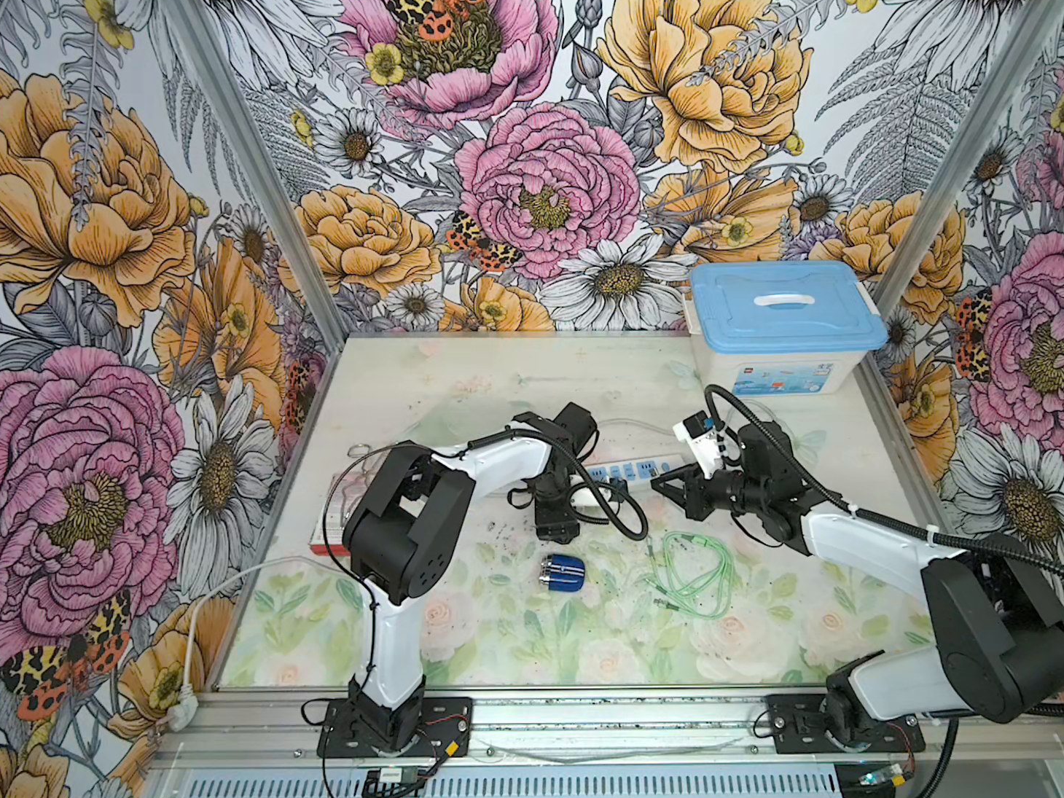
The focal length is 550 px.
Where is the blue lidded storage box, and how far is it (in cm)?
(756, 328), 101.6 cm
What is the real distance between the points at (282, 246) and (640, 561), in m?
0.88
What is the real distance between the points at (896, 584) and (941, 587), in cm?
8.8
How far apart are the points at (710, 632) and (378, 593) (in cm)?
52.0
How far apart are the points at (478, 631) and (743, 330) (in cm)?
67.4
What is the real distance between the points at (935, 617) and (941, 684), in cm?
9.3
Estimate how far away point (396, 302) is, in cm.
121.7
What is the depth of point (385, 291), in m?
1.19
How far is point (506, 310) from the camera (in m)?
1.24
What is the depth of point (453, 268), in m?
1.16
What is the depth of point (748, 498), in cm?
75.3
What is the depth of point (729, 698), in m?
0.79
